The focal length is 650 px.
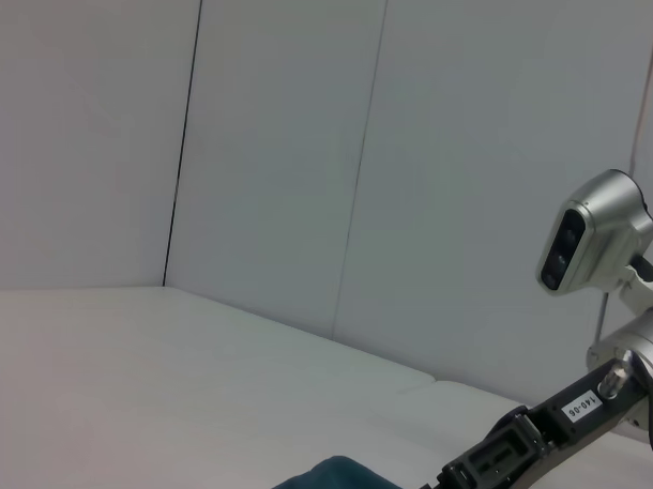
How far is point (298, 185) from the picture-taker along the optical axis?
109.0cm

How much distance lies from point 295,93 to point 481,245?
1.349ft

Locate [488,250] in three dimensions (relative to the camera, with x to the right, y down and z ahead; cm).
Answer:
(22.4, 0.9, 90.4)

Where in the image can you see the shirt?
(332, 486)

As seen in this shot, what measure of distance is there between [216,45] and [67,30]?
0.891 ft

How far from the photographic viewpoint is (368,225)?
1.013 m

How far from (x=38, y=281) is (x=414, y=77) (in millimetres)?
666

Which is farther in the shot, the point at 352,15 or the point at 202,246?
the point at 202,246

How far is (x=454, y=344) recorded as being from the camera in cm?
93.2

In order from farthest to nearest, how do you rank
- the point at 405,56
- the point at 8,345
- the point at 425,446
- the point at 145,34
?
the point at 145,34 > the point at 405,56 > the point at 8,345 > the point at 425,446

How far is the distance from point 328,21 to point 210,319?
0.515m

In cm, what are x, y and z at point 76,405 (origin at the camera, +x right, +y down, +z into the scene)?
(-22.9, 14.7, 59.9)

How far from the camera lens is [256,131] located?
114.2 centimetres

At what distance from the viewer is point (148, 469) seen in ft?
1.625

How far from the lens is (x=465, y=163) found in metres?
0.925

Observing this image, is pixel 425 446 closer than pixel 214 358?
Yes

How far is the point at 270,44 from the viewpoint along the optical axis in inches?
44.32

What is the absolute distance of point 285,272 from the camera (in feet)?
3.624
